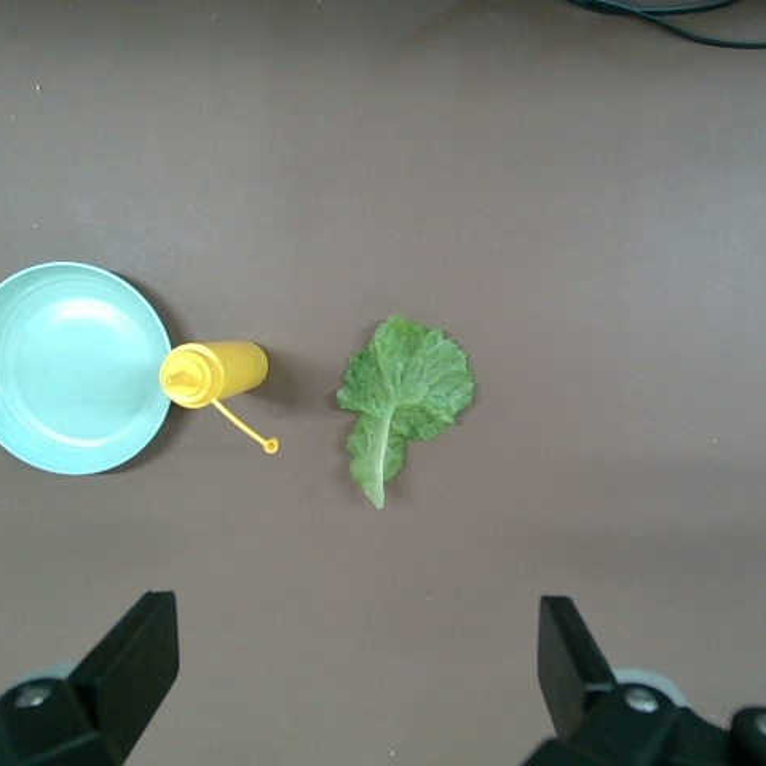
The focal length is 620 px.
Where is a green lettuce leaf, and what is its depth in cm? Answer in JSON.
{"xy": [409, 383], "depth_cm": 57.1}
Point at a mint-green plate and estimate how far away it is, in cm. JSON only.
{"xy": [66, 347], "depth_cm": 58.7}
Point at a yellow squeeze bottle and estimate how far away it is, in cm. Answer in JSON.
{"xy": [200, 374], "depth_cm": 43.8}
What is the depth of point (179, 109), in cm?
56.9
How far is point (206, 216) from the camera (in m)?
0.58
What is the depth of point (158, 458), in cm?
60.2
